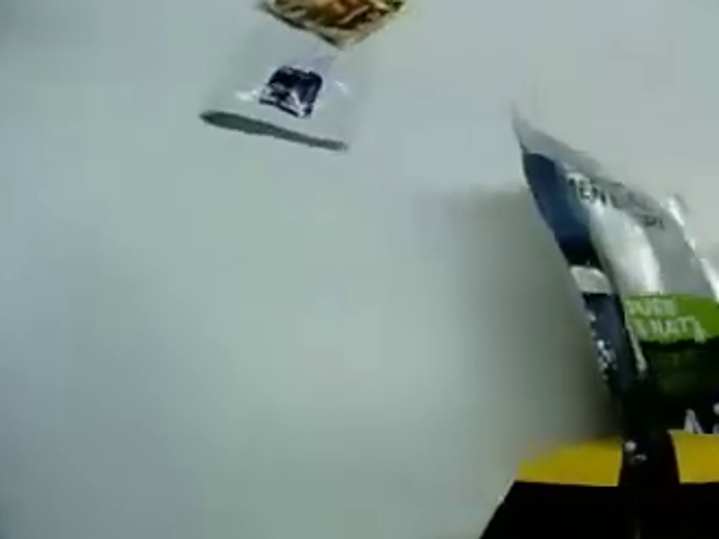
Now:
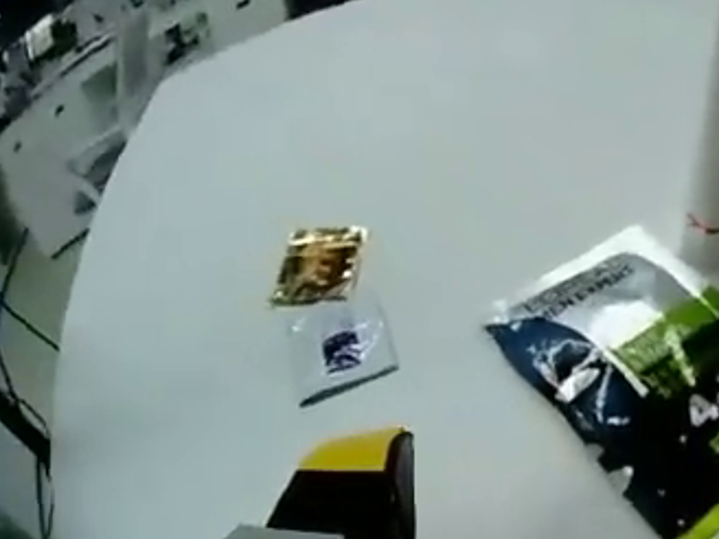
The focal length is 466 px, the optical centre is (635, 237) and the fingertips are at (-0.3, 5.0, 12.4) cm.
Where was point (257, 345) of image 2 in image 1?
[215, 36]
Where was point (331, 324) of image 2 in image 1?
[304, 58]
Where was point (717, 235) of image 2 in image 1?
out of view
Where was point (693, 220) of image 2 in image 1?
out of view
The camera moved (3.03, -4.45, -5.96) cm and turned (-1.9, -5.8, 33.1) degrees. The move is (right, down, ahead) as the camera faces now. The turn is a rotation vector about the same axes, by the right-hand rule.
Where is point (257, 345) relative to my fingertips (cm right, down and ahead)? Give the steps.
Same point in image 1: (215, 36)
Lens distortion: too large to triangulate
Depth by eye ≈ 19.8 cm
Right of the camera ≈ -22.0 cm
Down from the camera ≈ 6.2 cm
Offset = (right, down, depth) - fingertips = (-22.0, 6.2, 19.8) - (-0.3, 5.0, 12.4) = (-21.7, 1.2, 7.4) cm
Between the fingers? no
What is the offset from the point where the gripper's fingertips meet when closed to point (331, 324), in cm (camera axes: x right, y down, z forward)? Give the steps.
Same point in image 1: (304, 58)
Lens distortion: too large to triangulate
Depth by eye ≈ 21.8 cm
Right of the camera ≈ -17.1 cm
Down from the camera ≈ 4.9 cm
Offset = (right, down, depth) - fingertips = (-17.1, 4.9, 21.8) - (-0.3, 5.0, 12.4) = (-16.8, -0.1, 9.4) cm
Between the fingers? no
